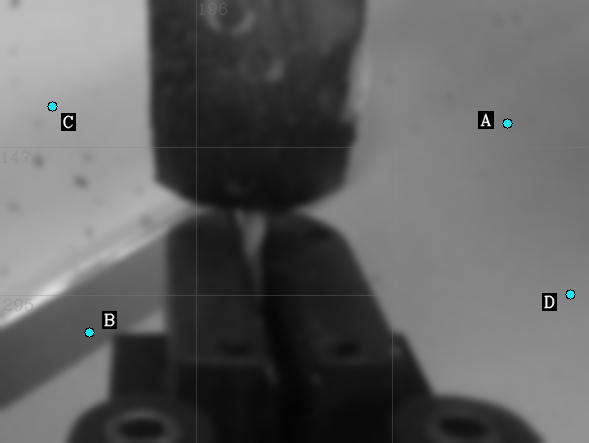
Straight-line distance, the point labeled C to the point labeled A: 10.8 centimeters.
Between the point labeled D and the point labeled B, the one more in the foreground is the point labeled B.
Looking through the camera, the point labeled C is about 17.9 centimeters away.
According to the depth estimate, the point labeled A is 22.4 centimeters from the camera.
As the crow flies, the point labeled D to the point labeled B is 10.0 centimeters.
